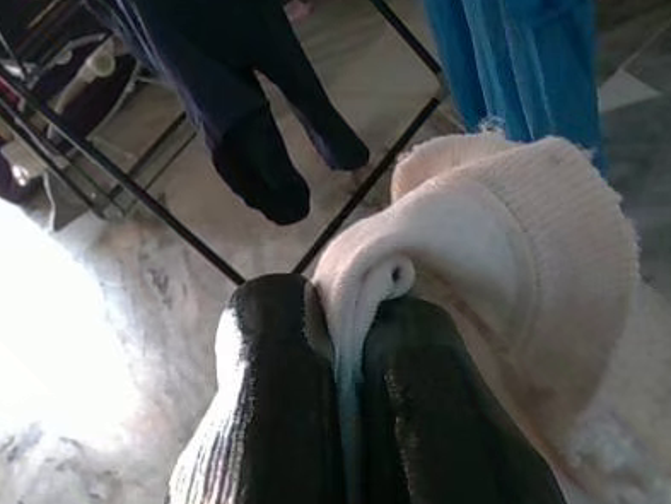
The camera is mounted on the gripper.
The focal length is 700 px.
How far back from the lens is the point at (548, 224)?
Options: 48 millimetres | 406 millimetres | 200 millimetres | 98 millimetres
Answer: 98 millimetres
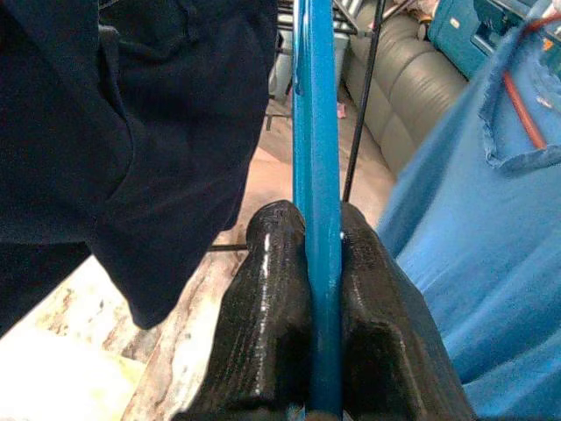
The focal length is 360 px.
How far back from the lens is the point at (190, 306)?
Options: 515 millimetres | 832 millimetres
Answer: 832 millimetres
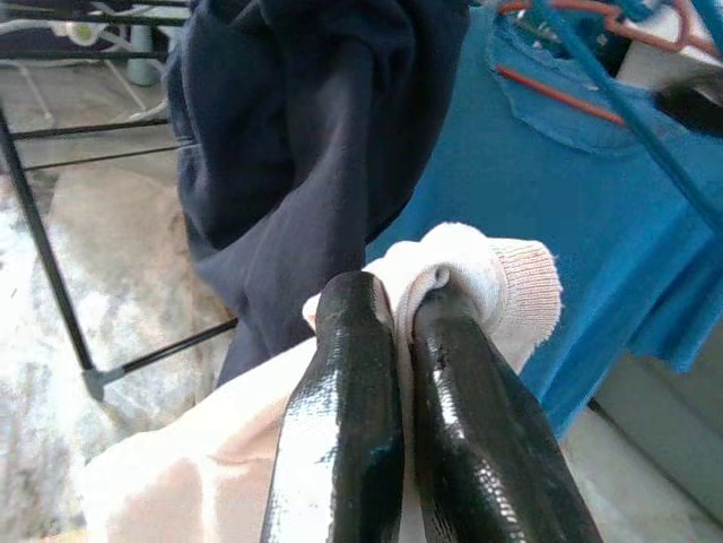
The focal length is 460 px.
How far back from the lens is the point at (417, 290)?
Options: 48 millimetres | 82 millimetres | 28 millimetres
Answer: 82 millimetres
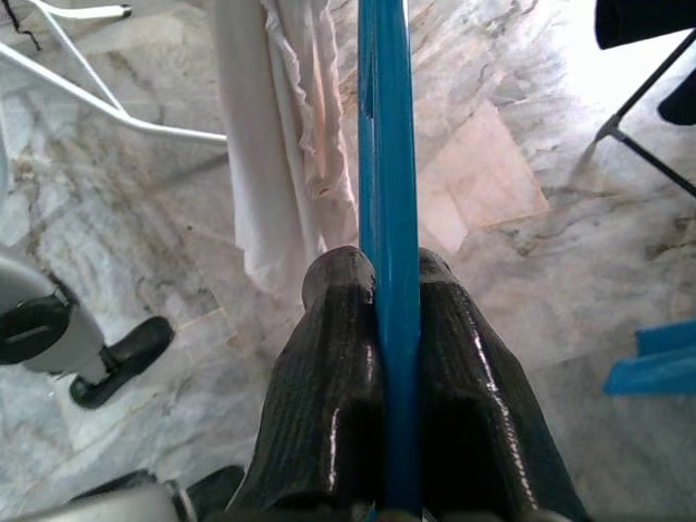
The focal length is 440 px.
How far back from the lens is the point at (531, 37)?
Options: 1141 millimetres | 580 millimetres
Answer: 1141 millimetres
